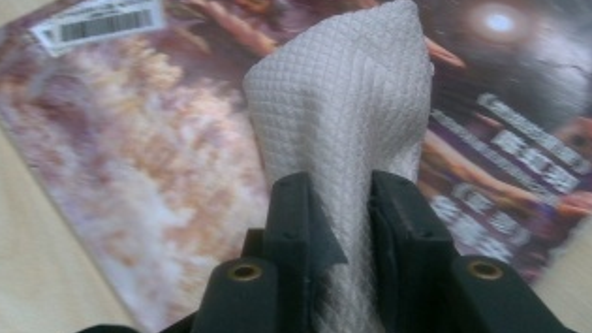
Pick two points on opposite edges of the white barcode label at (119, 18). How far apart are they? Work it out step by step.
True size ≈ 4.0 cm
Opposite edges: (53, 31), (162, 10)
Size in pixels = √((162 - 53)² + (31 - 10)²) = 111 px
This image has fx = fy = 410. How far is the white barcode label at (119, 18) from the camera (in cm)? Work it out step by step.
Depth = focal length · true size / size in pixels = 410 · 4.0 / 111 = 14.8 cm
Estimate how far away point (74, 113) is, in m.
0.132
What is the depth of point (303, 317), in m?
0.071
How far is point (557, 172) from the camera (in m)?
0.126
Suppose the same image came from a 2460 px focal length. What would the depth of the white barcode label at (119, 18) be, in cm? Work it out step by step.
Depth = focal length · true size / size in pixels = 2460 · 4.0 / 111 = 88.6 cm
